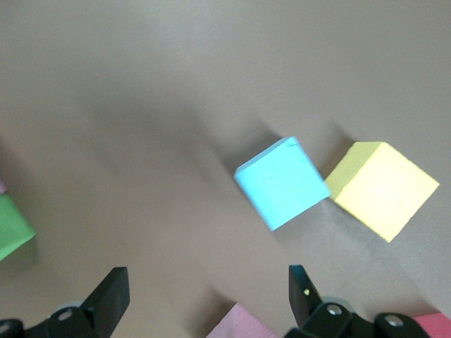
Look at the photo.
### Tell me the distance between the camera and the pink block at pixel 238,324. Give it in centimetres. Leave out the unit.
30.6

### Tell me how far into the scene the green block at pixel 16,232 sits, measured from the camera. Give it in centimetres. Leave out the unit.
30.0

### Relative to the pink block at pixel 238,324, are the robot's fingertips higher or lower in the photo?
higher

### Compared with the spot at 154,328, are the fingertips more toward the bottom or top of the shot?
top

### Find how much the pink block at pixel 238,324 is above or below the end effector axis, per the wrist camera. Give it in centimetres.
down by 13.0

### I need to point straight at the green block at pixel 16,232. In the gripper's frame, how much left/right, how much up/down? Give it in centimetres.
left by 22.2 / down by 2.5

